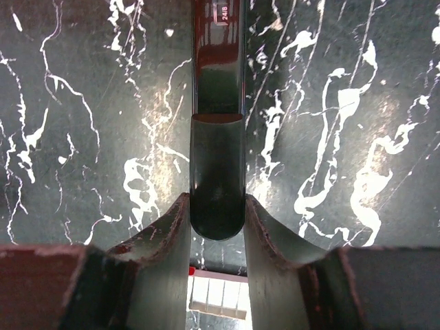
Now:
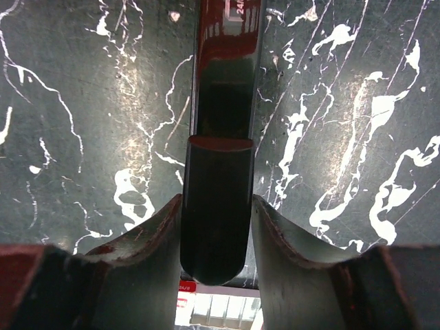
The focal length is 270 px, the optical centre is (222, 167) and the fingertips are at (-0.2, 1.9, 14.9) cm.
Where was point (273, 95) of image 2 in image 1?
[252, 92]
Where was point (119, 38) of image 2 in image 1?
[128, 52]
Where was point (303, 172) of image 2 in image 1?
[284, 160]
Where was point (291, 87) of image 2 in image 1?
[266, 85]
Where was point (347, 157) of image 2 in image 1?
[322, 145]
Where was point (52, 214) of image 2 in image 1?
[74, 199]
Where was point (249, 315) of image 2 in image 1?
[244, 304]
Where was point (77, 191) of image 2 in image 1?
[94, 179]
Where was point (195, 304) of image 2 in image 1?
[193, 287]
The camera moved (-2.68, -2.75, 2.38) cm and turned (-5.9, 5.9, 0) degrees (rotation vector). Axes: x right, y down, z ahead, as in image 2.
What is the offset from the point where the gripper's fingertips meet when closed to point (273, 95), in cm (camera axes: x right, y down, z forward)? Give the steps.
Same point in image 1: (252, 92)
Lens distortion: small
Corrected for the turn = (252, 92) rotated by (5.9, -5.9, 0) degrees = (225, 62)
Parallax in x = 225 - 273 = -48 px
Pixels from centre = 225 - 222 = 3 px
Depth = (focal length * move right - pixels from centre * move ahead) / parallax = (270 * (-2.68) - 3 * 2.38) / (-48) = (-723.6 - 7.14) / (-48) = -730.74 / (-48) = 15.2 cm
Right of the camera = (x - centre x) * depth / focal length = (273 - 222) * 15.2 / 270 = 2.9 cm
Down from the camera = (y - centre y) * depth / focal length = (95 - 167) * 15.2 / 270 = -4.1 cm
Offset = (right, down, depth) - fingertips = (2.9, -4.1, 15.2) - (-0.2, 1.9, 14.9) = (3.1, -6.0, 0.3) cm
Between the fingers? no
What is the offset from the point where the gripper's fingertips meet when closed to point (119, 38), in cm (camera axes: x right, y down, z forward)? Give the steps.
Same point in image 1: (128, 52)
Lens distortion: small
Corrected for the turn = (128, 52) rotated by (5.9, -5.9, 0) degrees = (89, 11)
Parallax in x = 89 - 119 = -30 px
Pixels from centre = 89 - 222 = -133 px
Depth = (focal length * move right - pixels from centre * move ahead) / parallax = (270 * (-2.68) - (-133) * 2.38) / (-30) = (-723.6 - (-316.54)) / (-30) = -407.06 / (-30) = 13.6 cm
Right of the camera = (x - centre x) * depth / focal length = (119 - 222) * 13.6 / 270 = -5.2 cm
Down from the camera = (y - centre y) * depth / focal length = (38 - 167) * 13.6 / 270 = -6.5 cm
Offset = (right, down, depth) - fingertips = (-5.2, -6.5, 13.6) - (-0.2, 1.9, 14.9) = (-5.0, -8.4, -1.3) cm
Between the fingers? no
